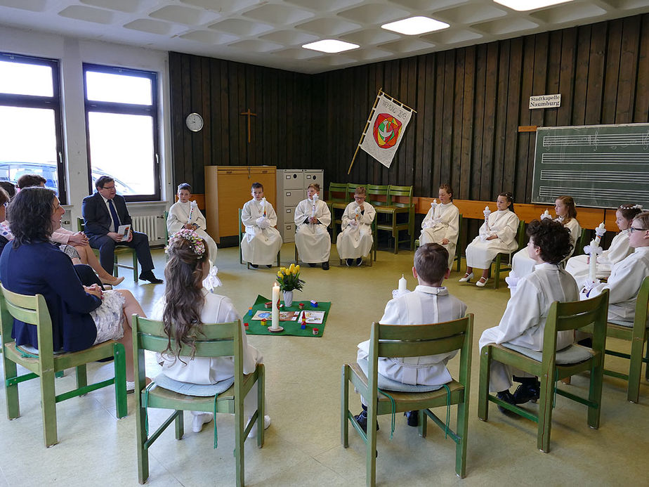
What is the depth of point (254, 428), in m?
2.826
